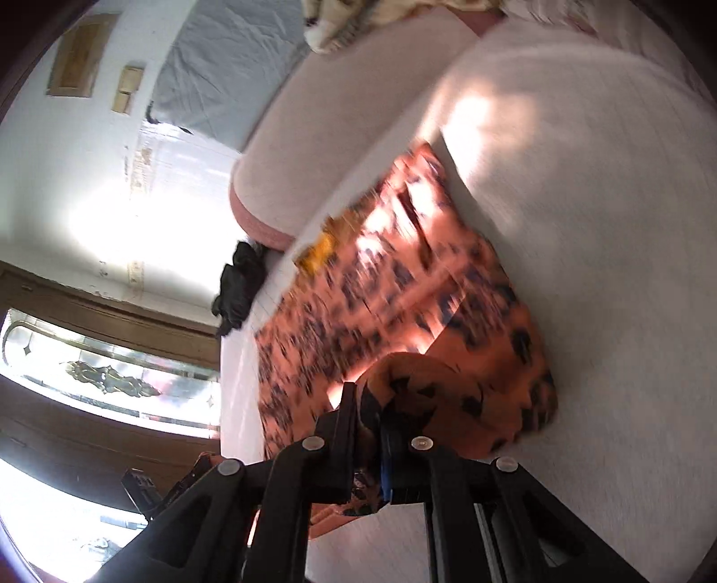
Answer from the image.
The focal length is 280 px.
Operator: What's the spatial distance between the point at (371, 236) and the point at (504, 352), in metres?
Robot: 0.214 m
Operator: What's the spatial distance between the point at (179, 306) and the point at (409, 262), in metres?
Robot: 1.401 m
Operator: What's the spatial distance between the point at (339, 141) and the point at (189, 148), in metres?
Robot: 0.569 m
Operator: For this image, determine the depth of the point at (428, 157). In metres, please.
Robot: 0.273 m
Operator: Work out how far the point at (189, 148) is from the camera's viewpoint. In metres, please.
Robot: 0.629 m
